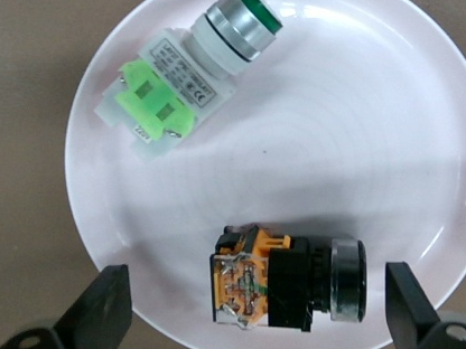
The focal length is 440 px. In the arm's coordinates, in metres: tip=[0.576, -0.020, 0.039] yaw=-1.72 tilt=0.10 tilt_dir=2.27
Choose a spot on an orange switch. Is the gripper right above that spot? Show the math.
Orange switch: pixel (283, 277)
Spot straight below the gripper: (268, 220)
Error right in the picture ≈ 0.008 m
Error up in the picture ≈ -0.014 m
Picture right, in the arm's axes = (cos(yaw), sin(yaw)) = (cos(-1.72), sin(-1.72)) = (-0.149, -0.989)
Picture up, in the arm's axes = (-sin(yaw), cos(yaw)) = (0.989, -0.149)
Move = error right × picture right + error up × picture up = 0.008 × (-0.149, -0.989) + (-0.014) × (0.989, -0.149) = (-0.015, -0.006) m
Goal = tip + move = (0.576, -0.020) + (-0.015, -0.006) = (0.561, -0.026) m
Length of the move = √((-0.015)² + (-0.006)²) = 0.016 m
Lined up (within 0.02 m)? 0.016 < 0.02, so yes
